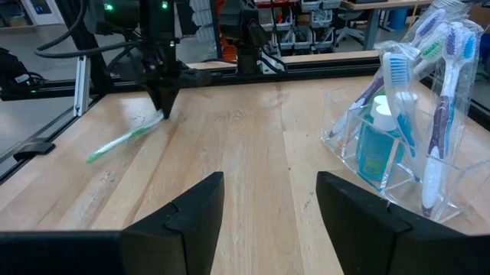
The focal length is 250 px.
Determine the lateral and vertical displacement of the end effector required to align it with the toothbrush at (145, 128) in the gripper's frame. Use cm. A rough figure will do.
left: 20 centimetres, down: 9 centimetres
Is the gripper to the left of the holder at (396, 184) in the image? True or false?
true
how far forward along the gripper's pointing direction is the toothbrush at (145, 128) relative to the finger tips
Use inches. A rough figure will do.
13 inches
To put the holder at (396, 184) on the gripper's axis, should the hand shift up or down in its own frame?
down
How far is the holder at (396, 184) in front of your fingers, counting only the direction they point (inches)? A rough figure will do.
6 inches
